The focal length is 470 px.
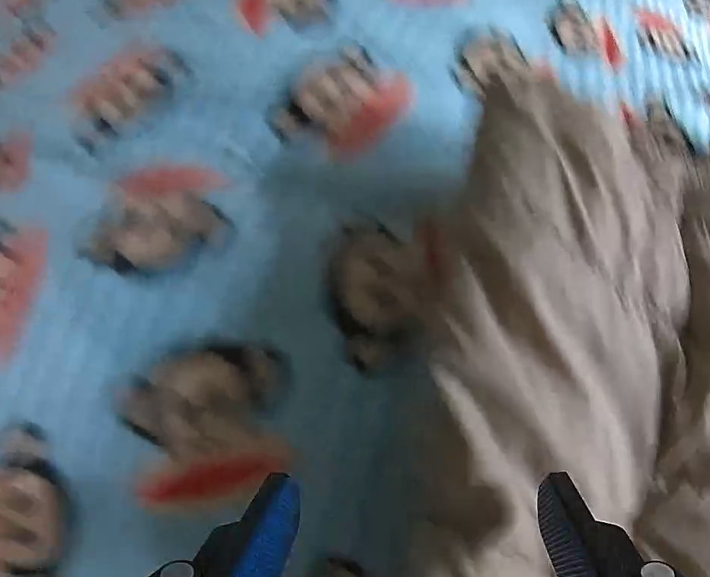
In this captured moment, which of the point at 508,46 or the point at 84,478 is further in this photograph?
the point at 508,46

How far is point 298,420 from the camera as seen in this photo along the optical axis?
202 millimetres

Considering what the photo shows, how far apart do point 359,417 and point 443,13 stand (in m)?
0.299

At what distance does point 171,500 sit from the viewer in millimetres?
181

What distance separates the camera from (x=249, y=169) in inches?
9.94

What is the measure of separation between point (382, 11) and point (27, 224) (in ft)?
0.902

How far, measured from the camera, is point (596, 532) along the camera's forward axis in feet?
0.237

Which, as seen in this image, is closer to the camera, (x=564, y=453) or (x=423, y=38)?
(x=564, y=453)

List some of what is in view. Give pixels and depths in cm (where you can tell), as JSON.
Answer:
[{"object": "beige puffer jacket", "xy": [679, 326]}, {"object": "monkey-print blanket", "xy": [123, 159], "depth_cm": 25.4}]

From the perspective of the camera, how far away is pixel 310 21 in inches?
11.65

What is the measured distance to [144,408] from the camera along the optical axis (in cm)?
19.6

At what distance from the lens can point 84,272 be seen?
215 mm

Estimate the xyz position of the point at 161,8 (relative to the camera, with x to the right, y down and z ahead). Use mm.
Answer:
(-158, -225, 302)

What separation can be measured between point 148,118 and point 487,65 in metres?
0.226

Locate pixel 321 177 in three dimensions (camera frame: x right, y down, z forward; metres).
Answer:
(-0.019, -0.061, 0.253)

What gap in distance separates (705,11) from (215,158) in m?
0.552

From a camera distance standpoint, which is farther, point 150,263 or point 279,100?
point 279,100

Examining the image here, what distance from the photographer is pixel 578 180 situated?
19.3 centimetres
